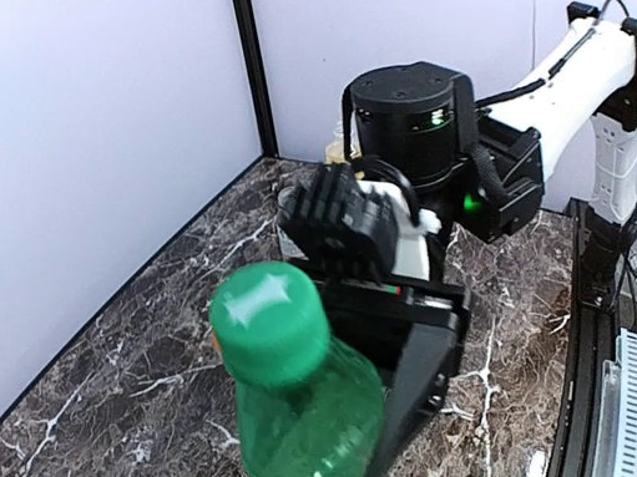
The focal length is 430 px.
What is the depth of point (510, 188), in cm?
23.9
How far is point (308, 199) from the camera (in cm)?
13.7
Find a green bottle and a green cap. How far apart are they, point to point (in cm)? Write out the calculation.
Green bottle: pixel (273, 343), depth ≈ 10.3 cm
Green cap: pixel (268, 319), depth ≈ 10.5 cm
Gap across the image ≈ 0.6 cm
Depth gap = 10.5 - 10.3 = 0.2 cm
Straight-line distance = √(gap across the image² + depth gap²) = √(0.6² + 0.2²) = 0.6 cm
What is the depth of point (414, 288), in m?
0.193
